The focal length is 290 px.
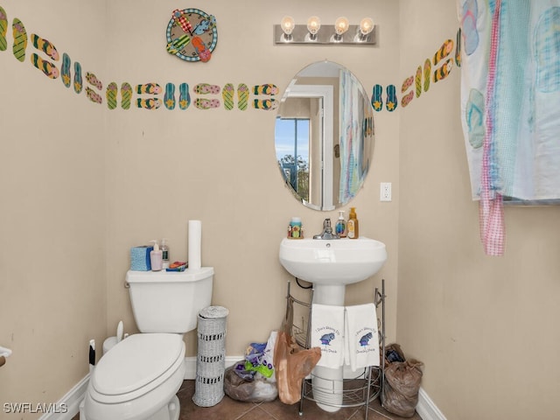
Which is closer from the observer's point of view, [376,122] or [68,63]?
[68,63]

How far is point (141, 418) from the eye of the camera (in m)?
1.06

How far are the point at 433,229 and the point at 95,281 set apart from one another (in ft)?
6.06

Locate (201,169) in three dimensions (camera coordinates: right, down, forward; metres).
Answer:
(-0.48, -0.25, 1.79)

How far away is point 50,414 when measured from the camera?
1.30 m

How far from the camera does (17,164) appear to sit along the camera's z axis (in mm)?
1147

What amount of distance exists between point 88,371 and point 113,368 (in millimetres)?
656

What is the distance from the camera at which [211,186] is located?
5.87ft

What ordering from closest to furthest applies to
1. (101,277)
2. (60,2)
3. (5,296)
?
(5,296) < (60,2) < (101,277)

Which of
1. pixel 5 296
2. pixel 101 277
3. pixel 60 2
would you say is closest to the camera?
pixel 5 296

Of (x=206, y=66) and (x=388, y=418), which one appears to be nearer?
(x=388, y=418)

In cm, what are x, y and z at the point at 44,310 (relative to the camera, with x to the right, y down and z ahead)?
(-104, 44, 128)

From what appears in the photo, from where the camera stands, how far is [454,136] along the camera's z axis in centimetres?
126

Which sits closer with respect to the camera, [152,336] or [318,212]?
[152,336]

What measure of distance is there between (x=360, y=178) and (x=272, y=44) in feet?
3.22

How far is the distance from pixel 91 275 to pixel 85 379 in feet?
1.79

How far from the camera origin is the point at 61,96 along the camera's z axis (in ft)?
4.57

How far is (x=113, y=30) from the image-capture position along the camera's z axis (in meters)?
1.75

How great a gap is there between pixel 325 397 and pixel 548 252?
119cm

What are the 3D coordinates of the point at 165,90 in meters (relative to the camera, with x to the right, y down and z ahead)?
(-0.69, -0.73, 1.77)

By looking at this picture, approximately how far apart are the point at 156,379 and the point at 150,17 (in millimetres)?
1949

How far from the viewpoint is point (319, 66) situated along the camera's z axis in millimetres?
1785

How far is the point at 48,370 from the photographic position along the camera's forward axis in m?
1.31
